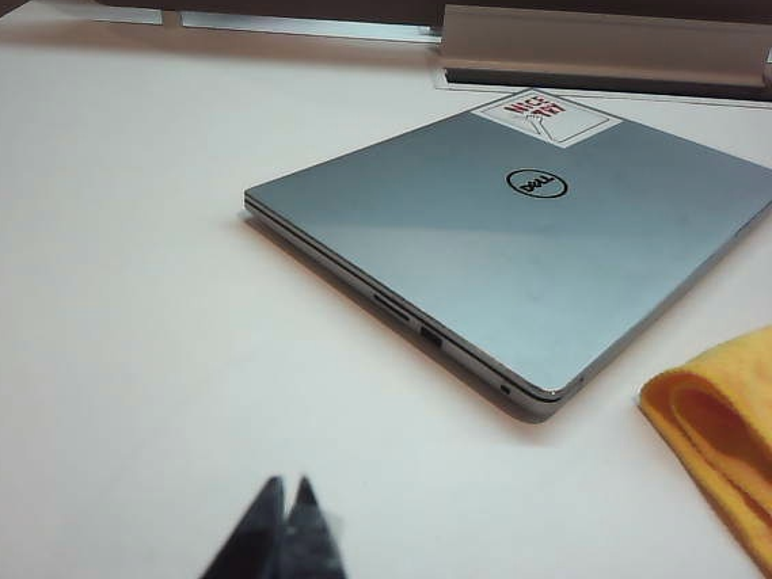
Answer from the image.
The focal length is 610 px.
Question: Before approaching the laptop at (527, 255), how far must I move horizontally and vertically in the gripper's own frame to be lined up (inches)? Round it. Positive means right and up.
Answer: +4, -3

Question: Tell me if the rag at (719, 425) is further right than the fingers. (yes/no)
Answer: Yes

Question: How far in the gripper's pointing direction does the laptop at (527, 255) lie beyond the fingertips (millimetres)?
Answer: 236

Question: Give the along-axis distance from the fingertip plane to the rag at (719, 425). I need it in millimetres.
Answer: 131

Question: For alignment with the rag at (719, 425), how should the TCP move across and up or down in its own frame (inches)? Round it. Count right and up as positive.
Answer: +6, -4

